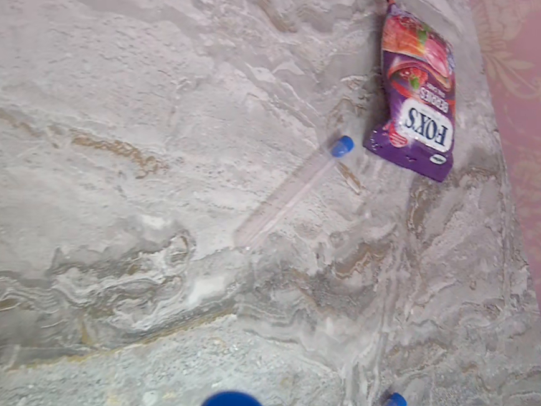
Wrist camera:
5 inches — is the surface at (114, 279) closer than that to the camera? No.
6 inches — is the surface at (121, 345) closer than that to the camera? No.
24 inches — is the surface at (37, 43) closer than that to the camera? Yes.
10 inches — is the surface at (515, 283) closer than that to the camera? No.
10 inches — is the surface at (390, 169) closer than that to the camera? No.
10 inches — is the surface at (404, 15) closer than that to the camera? No.
